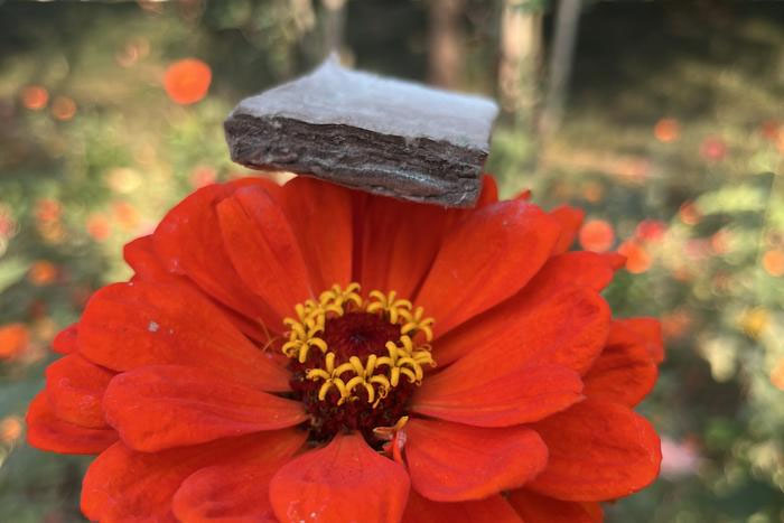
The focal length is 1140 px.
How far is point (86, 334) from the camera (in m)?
0.15
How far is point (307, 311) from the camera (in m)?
0.17
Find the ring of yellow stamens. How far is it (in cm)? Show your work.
Pixel: (355, 367)
Endpoints: (288, 334), (430, 354)
Size in pixels = sqrt((430 - 288)**2 + (354 - 334)**2) = 143 px
Physical size ~ 2.1 cm
Distance from the camera = focal length * physical size / size in pixels = 1140 * 2.1 / 143 = 16.7 cm
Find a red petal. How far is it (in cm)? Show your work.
Pixel: (170, 335)
Endpoints: (85, 310), (287, 373)
Size in pixels = sqrt((287 - 85)**2 + (373 - 310)**2) = 212 px
Physical size ~ 2.9 cm
Distance from the camera = focal length * physical size / size in pixels = 1140 * 2.9 / 212 = 15.6 cm
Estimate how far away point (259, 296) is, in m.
0.17
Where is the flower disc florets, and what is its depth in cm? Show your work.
Pixel: (356, 358)
Endpoints: (315, 439), (391, 291)
Size in pixels = sqrt((391 - 315)**2 + (439 - 291)**2) = 166 px
Physical size ~ 2.4 cm
Distance from the camera = focal length * physical size / size in pixels = 1140 * 2.4 / 166 = 16.5 cm
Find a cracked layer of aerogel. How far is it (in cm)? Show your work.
Pixel: (378, 106)
Endpoints: (243, 100), (492, 120)
Size in pixels = sqrt((492 - 243)**2 + (120 - 100)**2) = 250 px
Physical size ~ 3.6 cm
Distance from the camera = focal length * physical size / size in pixels = 1140 * 3.6 / 250 = 16.4 cm
